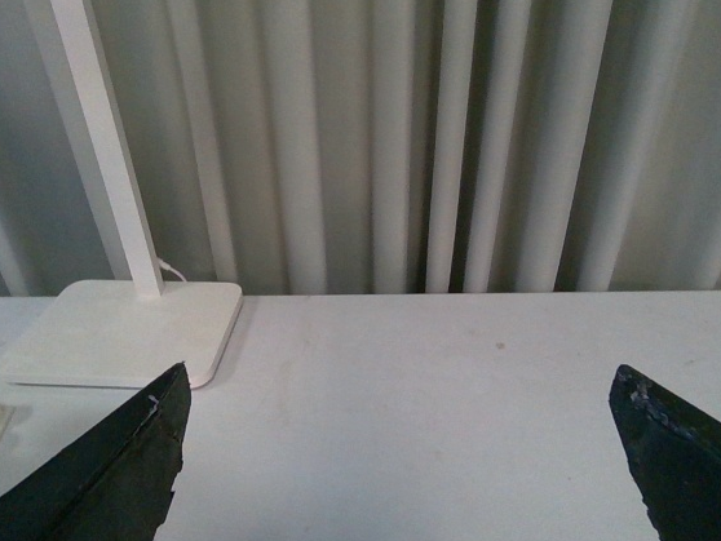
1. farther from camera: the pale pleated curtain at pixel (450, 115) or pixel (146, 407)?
the pale pleated curtain at pixel (450, 115)
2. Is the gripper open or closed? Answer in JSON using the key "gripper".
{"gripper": "open"}
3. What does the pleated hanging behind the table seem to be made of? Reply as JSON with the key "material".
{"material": "fabric"}
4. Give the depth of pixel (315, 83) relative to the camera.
approximately 52.8 centimetres
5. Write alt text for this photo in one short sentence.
Two dark gripper fingers reach over a mostly bare white table with a white stand at the left and a pale curtain behind.
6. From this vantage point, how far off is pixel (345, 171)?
approximately 58.3 centimetres
